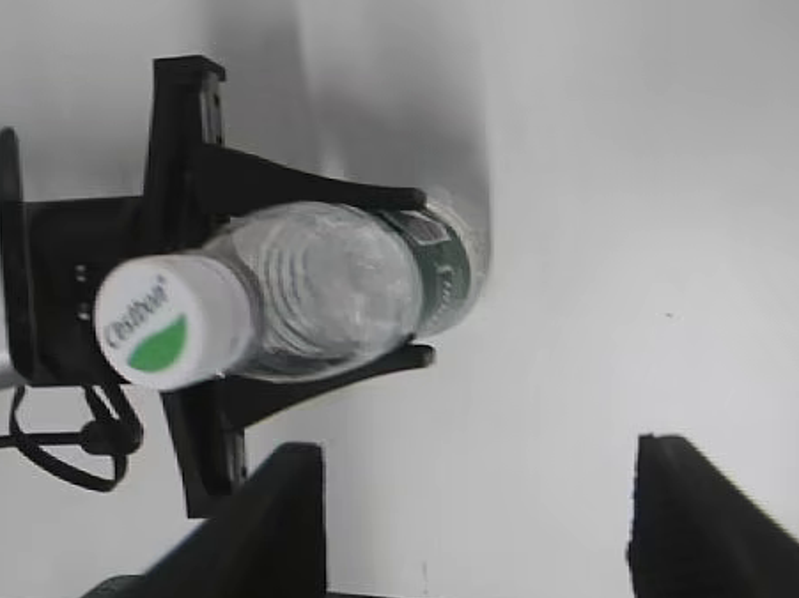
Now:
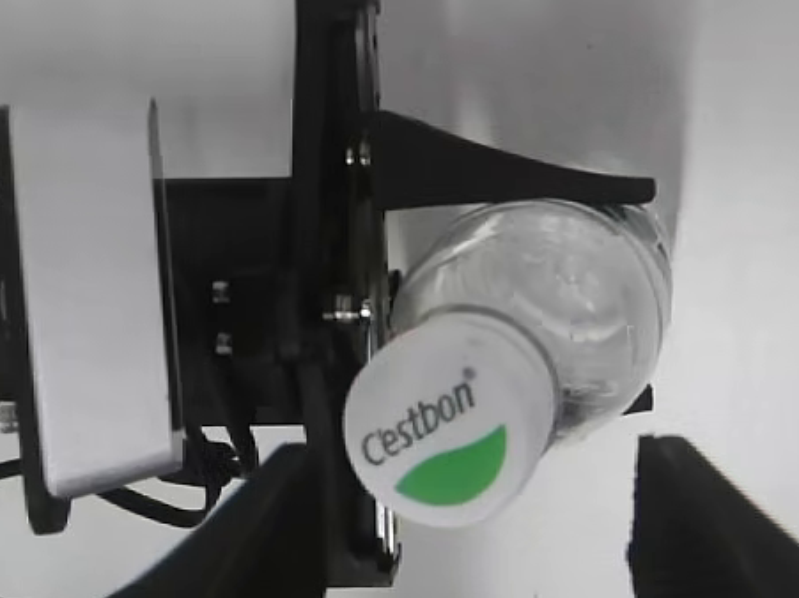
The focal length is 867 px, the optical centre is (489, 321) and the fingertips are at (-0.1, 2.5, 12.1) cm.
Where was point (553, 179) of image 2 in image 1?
[334, 190]
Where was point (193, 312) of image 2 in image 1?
[65, 287]
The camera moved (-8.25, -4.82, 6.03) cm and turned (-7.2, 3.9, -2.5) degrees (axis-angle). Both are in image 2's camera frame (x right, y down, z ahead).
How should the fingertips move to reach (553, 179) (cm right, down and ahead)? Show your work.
Match in image 1: (334, 190)
Lens distortion: small
Without the rotation = (334, 190) rotated by (7.2, -3.9, 2.5) degrees = (275, 65)
Parallax in x = 275 - 553 = -278 px
Pixels from centre = 275 - 489 = -214 px
Depth = (focal length · move right - pixels from centre · move ahead) / parallax = (867 · (-8.25) - (-214) · 6.03) / (-278) = (-7152.75 - (-1290.42)) / (-278) = -5862.33 / (-278) = 21.1 cm
Right of the camera = (x - centre x) · depth / focal length = (553 - 489) · 21.1 / 867 = 1.6 cm
Down from the camera = (y - centre y) · depth / focal length = (179 - 321) · 21.1 / 867 = -3.5 cm
Offset = (right, down, depth) - fingertips = (1.6, -3.5, 21.1) - (-0.1, 2.5, 12.1) = (1.7, -6.0, 9.0) cm
Is that point where the fingertips would close? no
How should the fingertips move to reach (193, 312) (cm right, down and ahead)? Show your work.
Match in image 1: (65, 287)
Lens distortion: small
Without the rotation = (65, 287) rotated by (7.2, -3.9, 2.5) degrees = (-13, 152)
Parallax in x = -13 - 193 = -206 px
Pixels from centre = -13 - 489 = -502 px
Depth = (focal length · move right - pixels from centre · move ahead) / parallax = (867 · (-8.25) - (-502) · 6.03) / (-206) = (-7152.75 - (-3027.06)) / (-206) = -4125.69 / (-206) = 20.0 cm
Right of the camera = (x - centre x) · depth / focal length = (193 - 489) · 20.0 / 867 = -6.8 cm
Down from the camera = (y - centre y) · depth / focal length = (312 - 321) · 20.0 / 867 = -0.2 cm
Offset = (right, down, depth) - fingertips = (-6.8, -0.2, 20.0) - (-0.1, 2.5, 12.1) = (-6.7, -2.7, 7.9) cm
Is that point where the fingertips would close? no
